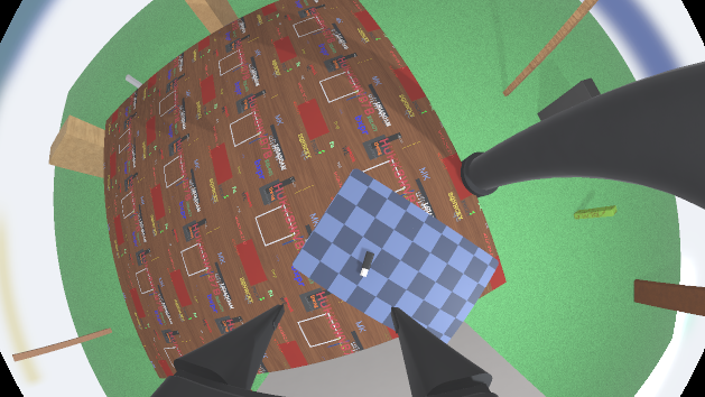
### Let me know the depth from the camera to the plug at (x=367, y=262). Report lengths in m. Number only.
0.427

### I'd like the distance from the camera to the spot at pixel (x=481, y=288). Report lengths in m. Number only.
0.419

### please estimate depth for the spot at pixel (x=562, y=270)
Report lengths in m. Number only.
1.203

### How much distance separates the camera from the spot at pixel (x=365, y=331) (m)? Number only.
0.424

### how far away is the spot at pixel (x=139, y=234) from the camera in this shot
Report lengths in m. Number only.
0.477

